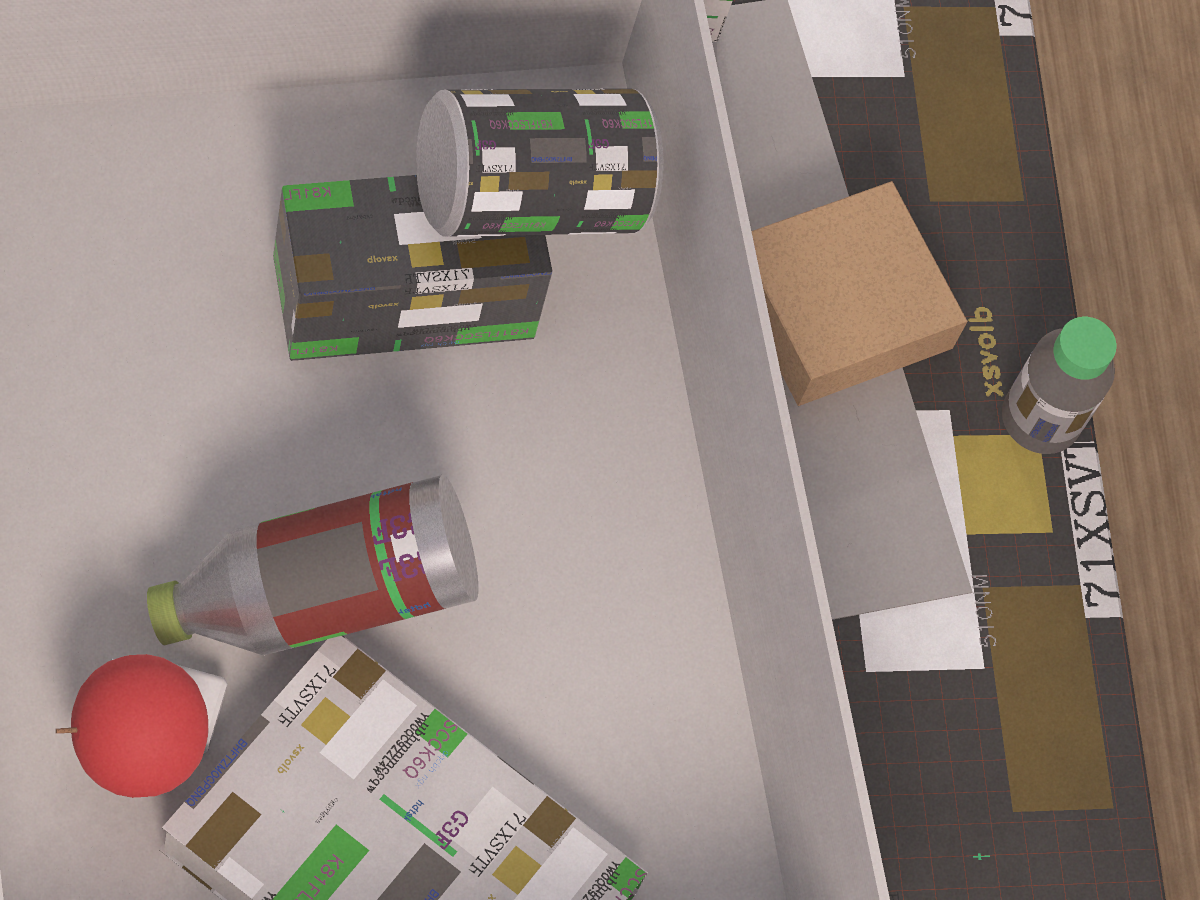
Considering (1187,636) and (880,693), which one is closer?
(880,693)

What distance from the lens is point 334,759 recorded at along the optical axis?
1.804 metres

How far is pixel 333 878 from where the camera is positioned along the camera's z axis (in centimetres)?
177.9

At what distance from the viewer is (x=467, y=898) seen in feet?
5.858

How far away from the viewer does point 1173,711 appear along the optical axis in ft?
9.004

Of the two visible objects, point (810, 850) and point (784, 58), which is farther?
point (784, 58)

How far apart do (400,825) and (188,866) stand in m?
0.106

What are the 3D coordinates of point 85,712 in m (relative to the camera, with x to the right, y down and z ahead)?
(-0.246, 0.125, 1.759)

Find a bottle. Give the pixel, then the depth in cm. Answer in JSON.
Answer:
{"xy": [326, 572], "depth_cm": 178.5}

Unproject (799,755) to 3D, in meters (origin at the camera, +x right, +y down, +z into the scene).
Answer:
(0.097, 0.149, 1.794)

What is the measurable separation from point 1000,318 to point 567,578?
11.50 inches

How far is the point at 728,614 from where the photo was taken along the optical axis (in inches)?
75.04

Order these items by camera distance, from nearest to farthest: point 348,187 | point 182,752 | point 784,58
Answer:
point 182,752 → point 348,187 → point 784,58

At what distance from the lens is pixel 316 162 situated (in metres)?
1.977

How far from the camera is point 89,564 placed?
1864 mm

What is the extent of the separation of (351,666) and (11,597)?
177 millimetres

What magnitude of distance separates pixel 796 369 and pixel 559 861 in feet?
1.017

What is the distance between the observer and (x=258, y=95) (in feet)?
6.523
